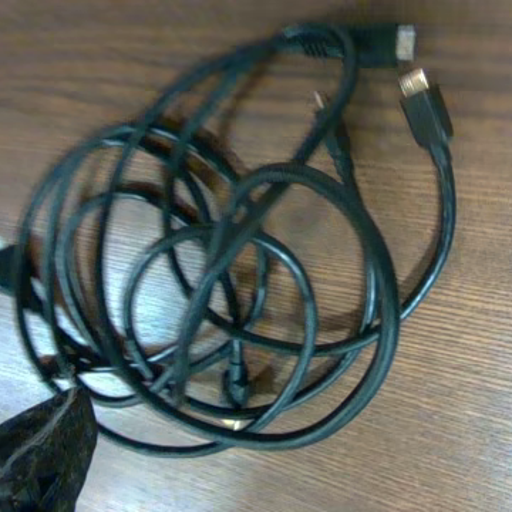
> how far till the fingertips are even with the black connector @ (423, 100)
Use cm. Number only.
10.9
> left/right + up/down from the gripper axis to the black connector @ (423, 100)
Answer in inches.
right by 1.4; up by 2.0
